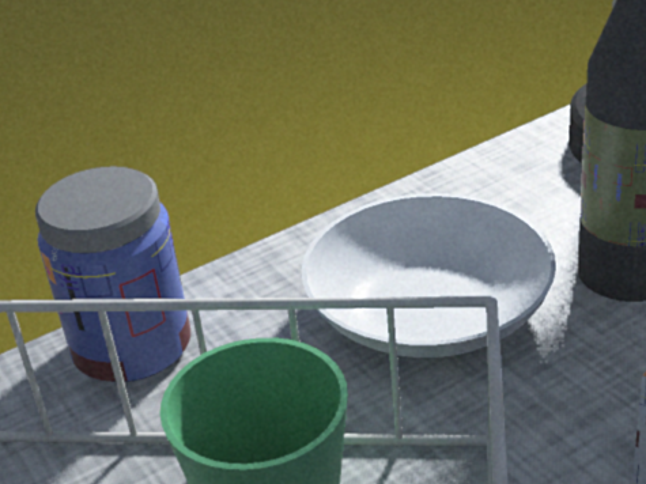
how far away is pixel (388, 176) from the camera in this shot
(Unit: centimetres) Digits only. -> 230.8
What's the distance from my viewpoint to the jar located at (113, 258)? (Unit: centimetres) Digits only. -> 57.6
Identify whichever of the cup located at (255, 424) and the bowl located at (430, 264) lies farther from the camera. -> bowl
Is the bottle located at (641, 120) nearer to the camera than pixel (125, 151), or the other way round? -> bottle located at (641, 120)
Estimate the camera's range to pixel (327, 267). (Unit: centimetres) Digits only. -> 66.9
